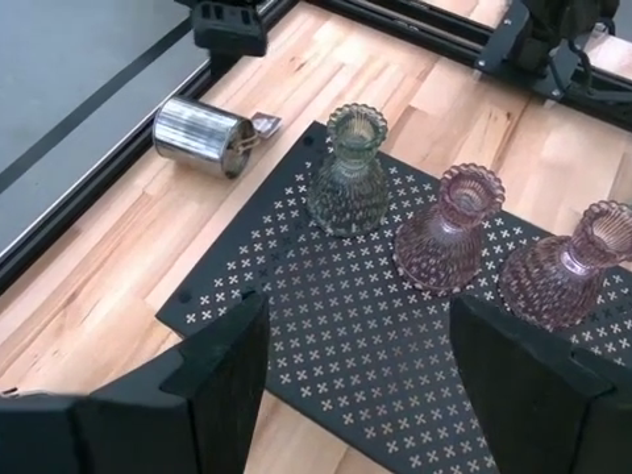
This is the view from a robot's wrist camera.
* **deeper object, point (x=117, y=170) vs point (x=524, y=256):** point (x=117, y=170)
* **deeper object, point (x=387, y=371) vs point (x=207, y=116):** point (x=207, y=116)
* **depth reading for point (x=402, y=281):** 32 cm
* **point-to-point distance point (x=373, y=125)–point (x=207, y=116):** 26 cm
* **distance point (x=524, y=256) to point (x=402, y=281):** 9 cm
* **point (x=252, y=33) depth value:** 32 cm
